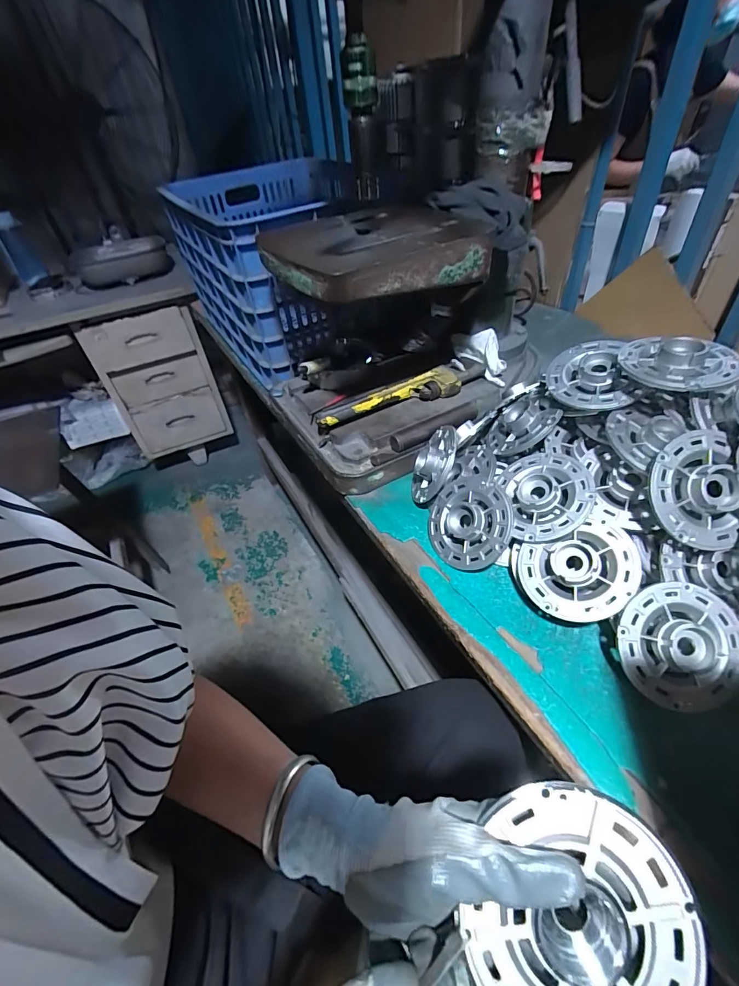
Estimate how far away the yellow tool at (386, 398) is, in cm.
65.9
